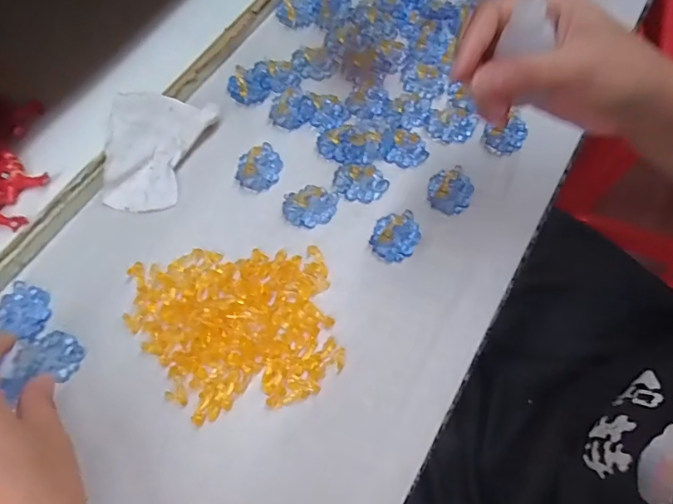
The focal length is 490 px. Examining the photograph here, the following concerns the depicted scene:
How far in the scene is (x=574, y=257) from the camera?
0.430 metres

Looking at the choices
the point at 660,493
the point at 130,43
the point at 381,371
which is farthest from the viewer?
the point at 130,43

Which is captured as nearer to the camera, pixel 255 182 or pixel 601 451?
pixel 601 451

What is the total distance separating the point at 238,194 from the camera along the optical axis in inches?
13.72

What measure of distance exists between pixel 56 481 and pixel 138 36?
934 millimetres

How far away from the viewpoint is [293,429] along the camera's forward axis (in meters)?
0.283

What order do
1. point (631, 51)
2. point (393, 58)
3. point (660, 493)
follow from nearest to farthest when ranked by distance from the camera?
point (660, 493), point (631, 51), point (393, 58)

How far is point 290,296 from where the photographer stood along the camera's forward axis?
1.028ft

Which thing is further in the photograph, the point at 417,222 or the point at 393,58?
the point at 393,58

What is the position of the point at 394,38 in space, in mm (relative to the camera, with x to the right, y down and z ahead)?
(48, -177, 398)

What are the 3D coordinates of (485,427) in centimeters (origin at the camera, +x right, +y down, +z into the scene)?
(11.8, 13.8, 38.6)

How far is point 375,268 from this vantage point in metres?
0.321

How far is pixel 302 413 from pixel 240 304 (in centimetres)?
7.6

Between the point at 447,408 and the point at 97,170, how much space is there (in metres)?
0.279

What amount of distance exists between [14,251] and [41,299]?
0.035 m

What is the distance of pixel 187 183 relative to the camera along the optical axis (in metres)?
0.349

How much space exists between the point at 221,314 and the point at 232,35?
227mm

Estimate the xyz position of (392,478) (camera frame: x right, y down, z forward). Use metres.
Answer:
(0.031, 0.126, 0.273)

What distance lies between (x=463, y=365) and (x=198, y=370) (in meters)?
0.160

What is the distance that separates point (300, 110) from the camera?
367mm

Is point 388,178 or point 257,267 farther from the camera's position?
point 388,178

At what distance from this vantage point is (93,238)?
0.335 meters

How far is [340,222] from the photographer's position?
0.337 meters
